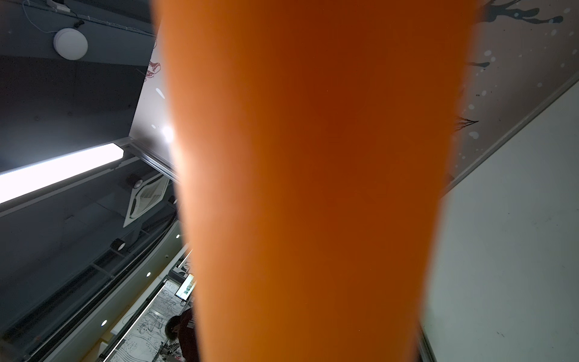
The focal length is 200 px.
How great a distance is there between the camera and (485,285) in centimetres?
37.6

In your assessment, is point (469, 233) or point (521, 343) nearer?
point (521, 343)

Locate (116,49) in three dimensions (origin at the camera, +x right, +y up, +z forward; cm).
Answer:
(-176.9, 121.7, 205.9)

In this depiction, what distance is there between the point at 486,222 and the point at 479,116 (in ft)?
0.979

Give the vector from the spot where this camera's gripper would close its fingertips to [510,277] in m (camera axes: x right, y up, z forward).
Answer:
(0.381, -0.110, 0.257)

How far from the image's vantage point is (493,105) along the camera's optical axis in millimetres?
549

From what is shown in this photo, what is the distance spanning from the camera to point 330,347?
0.205 feet

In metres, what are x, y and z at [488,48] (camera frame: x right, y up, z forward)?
(0.496, 0.304, 0.506)

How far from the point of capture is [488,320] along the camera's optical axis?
0.347 m

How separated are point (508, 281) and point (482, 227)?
4.56 inches

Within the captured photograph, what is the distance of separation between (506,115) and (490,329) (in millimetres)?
513

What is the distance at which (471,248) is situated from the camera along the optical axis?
43.3 centimetres

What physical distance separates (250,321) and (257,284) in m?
0.015

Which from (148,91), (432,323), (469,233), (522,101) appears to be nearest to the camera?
(432,323)

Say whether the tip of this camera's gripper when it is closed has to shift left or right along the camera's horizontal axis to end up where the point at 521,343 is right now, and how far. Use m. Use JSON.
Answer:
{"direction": "right", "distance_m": 0.342}

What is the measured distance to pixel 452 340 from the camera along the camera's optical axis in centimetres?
37.5

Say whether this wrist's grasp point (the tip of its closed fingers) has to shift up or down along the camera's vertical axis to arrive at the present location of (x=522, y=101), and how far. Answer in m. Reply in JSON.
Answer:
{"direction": "up", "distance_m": 0.239}

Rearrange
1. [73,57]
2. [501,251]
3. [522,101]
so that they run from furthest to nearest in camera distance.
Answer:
[73,57]
[522,101]
[501,251]

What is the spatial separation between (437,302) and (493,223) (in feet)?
0.631

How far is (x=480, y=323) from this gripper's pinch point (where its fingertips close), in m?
0.457

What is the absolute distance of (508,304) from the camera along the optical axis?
336 millimetres

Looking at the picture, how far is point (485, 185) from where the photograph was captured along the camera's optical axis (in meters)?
0.482

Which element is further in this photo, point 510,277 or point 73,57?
point 73,57

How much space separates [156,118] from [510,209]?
99.8cm

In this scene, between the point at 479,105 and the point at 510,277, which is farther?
the point at 479,105

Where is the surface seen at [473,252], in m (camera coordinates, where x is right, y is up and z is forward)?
(0.384, -0.144, 0.424)

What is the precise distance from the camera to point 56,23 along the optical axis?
5.090 ft
